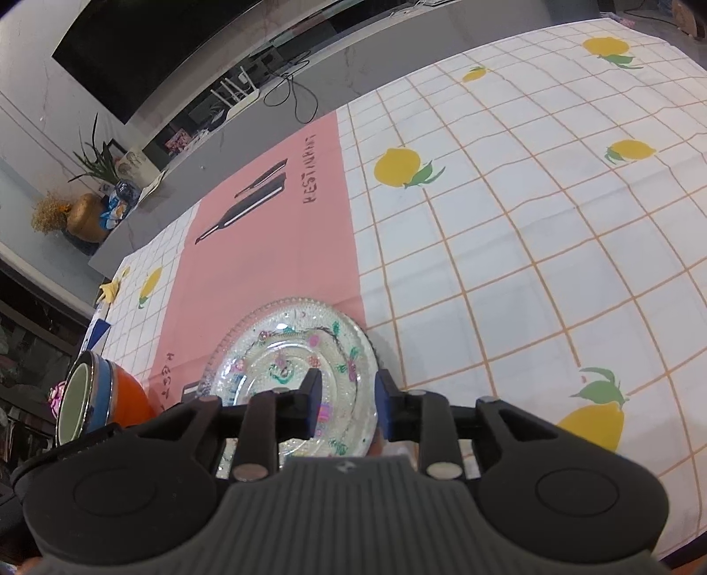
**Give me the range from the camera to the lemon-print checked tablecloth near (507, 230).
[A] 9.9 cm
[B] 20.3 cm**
[B] 20.3 cm

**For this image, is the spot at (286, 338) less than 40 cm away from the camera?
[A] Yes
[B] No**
[A] Yes

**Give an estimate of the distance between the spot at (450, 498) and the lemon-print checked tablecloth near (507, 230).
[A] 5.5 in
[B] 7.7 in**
[B] 7.7 in

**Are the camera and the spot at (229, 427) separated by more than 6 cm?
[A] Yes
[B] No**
[A] Yes

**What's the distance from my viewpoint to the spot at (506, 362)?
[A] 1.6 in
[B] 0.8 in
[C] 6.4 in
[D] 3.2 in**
[C] 6.4 in

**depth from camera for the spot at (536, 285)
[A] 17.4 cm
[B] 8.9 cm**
[A] 17.4 cm

